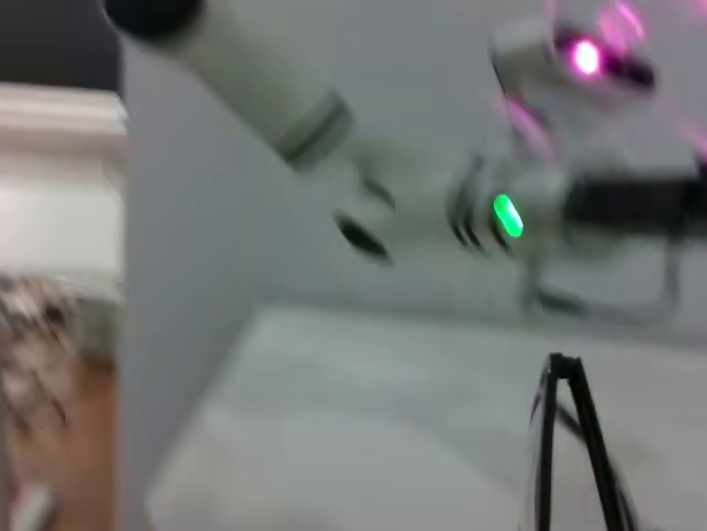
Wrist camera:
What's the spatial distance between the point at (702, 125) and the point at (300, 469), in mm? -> About 531 millimetres apart.
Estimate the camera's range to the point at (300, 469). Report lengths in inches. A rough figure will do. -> Roughly 21 inches from the viewpoint.
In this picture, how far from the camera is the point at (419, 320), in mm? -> It's about 800 millimetres away.
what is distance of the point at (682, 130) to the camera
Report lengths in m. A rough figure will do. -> Around 0.72 metres.
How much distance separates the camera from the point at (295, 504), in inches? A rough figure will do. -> I'd estimate 19 inches.
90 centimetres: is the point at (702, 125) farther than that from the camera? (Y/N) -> N.
